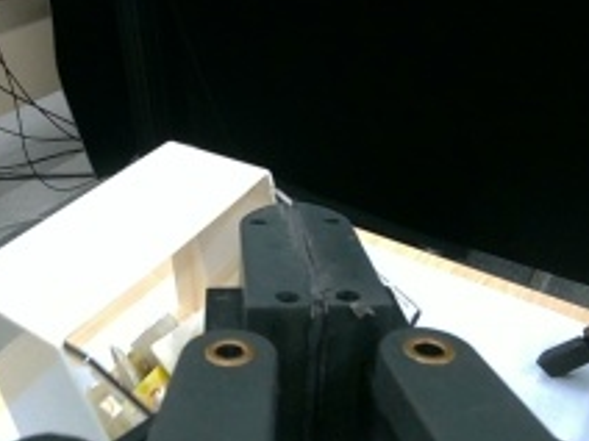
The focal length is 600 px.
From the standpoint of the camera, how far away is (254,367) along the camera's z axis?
0.225 ft

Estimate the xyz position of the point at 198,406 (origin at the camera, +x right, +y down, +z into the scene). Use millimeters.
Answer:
(-10, 19, 62)

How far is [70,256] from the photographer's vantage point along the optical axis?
23.8cm

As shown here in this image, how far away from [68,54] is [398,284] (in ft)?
3.717

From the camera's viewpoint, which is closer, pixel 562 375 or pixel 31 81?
pixel 562 375

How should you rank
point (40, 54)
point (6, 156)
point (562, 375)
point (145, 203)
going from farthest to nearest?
point (6, 156)
point (40, 54)
point (562, 375)
point (145, 203)

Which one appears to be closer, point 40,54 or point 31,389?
point 31,389

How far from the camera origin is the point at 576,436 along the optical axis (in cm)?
46.8

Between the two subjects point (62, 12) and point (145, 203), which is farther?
point (62, 12)

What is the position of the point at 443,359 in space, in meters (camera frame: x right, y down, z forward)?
(0.017, 0.016, 0.074)

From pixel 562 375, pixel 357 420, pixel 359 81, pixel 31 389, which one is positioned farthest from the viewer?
pixel 359 81

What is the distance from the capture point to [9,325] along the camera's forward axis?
215mm

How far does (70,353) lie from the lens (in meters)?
0.204

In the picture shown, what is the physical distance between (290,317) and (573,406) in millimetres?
482

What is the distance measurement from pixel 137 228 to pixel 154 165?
0.053 meters

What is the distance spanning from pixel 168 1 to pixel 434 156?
2.231ft

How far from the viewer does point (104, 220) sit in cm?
25.9

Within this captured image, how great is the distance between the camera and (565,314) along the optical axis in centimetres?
57.8

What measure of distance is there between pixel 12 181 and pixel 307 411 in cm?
209.6

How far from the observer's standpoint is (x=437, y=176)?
3.999ft

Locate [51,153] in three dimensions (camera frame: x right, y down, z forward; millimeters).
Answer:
(-877, -240, 2089)

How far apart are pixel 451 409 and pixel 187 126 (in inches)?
58.13

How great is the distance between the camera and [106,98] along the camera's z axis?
4.931ft
